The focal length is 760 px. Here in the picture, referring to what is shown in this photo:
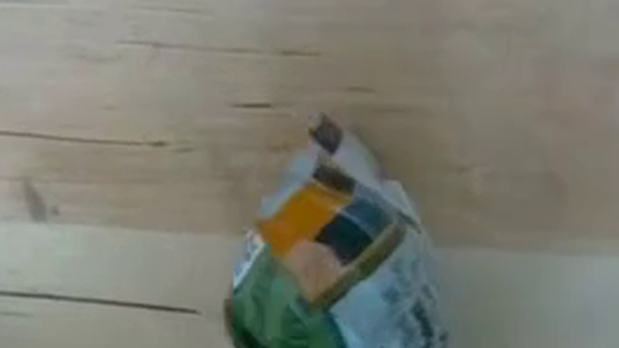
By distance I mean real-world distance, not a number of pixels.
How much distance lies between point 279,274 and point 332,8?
0.129 feet

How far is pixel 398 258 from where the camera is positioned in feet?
0.261

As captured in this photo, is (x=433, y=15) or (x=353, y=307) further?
(x=433, y=15)

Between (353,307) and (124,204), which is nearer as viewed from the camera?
(353,307)

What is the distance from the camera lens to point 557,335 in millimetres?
104

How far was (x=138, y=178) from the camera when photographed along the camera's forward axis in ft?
0.345

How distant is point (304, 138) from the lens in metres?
0.103

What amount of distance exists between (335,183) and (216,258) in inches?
1.13

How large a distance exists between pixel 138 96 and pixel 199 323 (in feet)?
0.107

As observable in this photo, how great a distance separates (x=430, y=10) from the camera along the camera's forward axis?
101mm

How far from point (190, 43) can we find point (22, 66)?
0.024 meters

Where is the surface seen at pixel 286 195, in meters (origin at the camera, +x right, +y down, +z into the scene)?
(-0.003, 0.002, 0.084)

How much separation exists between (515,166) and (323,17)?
3.2 centimetres

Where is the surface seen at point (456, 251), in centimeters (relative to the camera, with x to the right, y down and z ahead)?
(2.0, 1.1, 10.4)

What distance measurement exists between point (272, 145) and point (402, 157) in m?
0.018

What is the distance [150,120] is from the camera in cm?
10.4

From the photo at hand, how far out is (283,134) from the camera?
0.103 meters

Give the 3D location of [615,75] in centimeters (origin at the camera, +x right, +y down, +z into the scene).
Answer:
(3.9, -1.2, 10.0)

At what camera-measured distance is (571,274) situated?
0.103m

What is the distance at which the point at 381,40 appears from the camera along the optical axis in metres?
0.102

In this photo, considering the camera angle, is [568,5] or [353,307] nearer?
[353,307]
